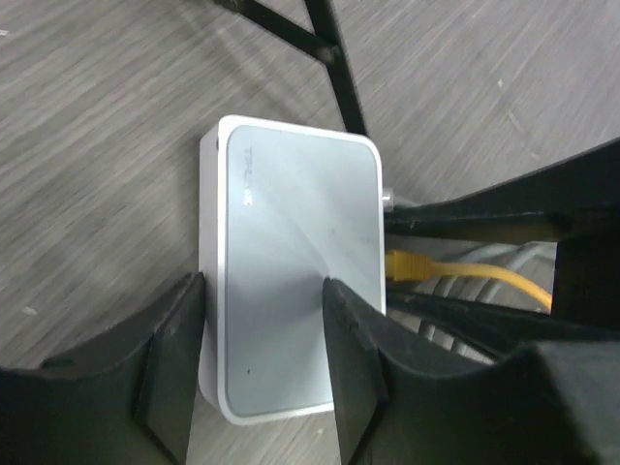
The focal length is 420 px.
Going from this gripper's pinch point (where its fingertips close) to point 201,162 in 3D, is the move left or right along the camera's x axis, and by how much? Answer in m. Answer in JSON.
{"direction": "left", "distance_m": 0.023}

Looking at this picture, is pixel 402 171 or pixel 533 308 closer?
pixel 402 171

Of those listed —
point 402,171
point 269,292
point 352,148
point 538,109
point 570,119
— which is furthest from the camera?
point 570,119

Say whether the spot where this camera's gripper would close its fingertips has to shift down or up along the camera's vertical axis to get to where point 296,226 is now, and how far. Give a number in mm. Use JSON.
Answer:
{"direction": "up", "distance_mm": 21}

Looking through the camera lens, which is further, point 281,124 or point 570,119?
point 570,119

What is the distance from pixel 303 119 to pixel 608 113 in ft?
0.91

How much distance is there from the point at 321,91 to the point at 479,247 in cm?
12.1

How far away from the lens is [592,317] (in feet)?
0.49

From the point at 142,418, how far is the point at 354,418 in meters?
0.05

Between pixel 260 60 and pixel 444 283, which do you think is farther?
pixel 444 283

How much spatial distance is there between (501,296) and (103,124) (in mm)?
221

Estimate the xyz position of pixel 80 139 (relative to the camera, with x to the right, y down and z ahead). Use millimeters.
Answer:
(-77, -31, 134)

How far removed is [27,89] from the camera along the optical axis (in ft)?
0.41

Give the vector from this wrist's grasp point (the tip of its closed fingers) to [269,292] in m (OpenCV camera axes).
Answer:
(0.003, 0.001, -0.009)

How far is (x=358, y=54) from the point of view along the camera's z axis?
20.4 centimetres

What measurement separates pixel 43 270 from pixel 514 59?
28.7cm

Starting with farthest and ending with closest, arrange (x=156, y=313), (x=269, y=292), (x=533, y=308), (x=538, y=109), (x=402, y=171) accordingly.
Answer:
(x=538, y=109) > (x=533, y=308) > (x=402, y=171) > (x=269, y=292) > (x=156, y=313)

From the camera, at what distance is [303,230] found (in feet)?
0.48

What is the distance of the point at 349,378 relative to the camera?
0.10 meters

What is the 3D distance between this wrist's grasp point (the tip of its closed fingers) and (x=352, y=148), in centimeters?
6.1

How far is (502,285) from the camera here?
0.25 metres

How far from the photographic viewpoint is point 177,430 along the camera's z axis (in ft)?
0.32

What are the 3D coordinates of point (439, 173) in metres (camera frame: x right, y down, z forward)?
(0.068, -0.031, 0.228)

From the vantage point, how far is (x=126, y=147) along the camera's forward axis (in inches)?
5.57

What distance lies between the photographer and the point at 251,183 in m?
0.14

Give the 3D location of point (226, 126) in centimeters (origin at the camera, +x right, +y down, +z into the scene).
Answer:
(-2.8, -3.5, 13.7)

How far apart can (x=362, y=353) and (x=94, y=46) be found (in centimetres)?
13.4
